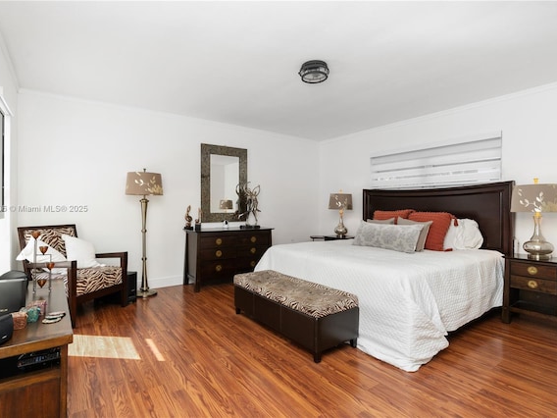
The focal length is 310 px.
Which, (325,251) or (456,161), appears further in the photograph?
(456,161)

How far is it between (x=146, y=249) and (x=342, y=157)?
358 centimetres

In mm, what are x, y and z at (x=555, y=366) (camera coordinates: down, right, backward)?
(1134, 1994, -2267)

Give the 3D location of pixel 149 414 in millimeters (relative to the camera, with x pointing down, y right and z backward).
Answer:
(1133, -711, -1715)

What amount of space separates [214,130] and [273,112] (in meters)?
1.07

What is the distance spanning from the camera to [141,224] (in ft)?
13.7

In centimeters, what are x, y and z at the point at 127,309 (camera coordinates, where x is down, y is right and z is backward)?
(111, -167, -344)

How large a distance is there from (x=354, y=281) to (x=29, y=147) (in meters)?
3.77

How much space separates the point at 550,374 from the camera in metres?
2.16

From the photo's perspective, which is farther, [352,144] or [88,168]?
[352,144]

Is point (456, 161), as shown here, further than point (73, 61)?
Yes

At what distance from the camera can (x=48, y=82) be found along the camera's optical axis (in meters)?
3.27

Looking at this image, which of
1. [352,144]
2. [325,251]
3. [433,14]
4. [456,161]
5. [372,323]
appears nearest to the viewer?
[433,14]

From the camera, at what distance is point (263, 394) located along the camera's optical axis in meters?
1.91

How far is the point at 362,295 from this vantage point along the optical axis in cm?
257

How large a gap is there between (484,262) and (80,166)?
4.61 m

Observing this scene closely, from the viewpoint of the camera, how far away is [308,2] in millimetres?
1959

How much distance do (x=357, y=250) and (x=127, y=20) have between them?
288 centimetres

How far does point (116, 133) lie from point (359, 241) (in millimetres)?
3375

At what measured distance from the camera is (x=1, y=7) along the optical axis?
2.01 meters

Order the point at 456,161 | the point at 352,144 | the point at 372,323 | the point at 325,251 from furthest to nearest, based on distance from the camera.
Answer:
the point at 352,144, the point at 456,161, the point at 325,251, the point at 372,323

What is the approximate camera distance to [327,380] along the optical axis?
6.80ft

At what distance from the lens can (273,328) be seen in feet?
8.94
